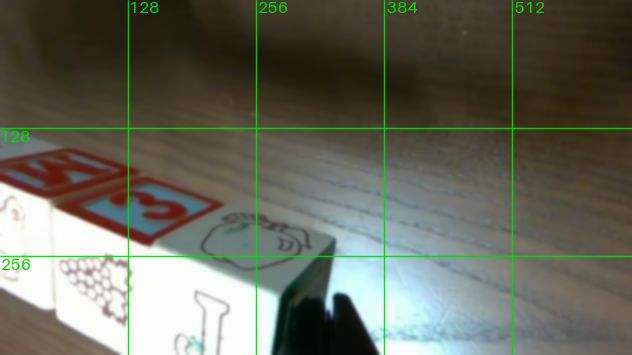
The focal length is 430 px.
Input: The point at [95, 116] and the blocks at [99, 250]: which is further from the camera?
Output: the point at [95, 116]
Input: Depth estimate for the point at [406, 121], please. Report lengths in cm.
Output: ~17.6 cm
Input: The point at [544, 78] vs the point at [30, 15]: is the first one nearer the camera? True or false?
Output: true
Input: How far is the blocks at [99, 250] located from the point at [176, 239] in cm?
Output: ~1.9 cm
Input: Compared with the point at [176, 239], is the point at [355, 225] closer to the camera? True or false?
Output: false
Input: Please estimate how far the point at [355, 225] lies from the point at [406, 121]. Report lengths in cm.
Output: ~5.0 cm
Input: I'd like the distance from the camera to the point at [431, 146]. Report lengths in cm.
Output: ~17.3 cm
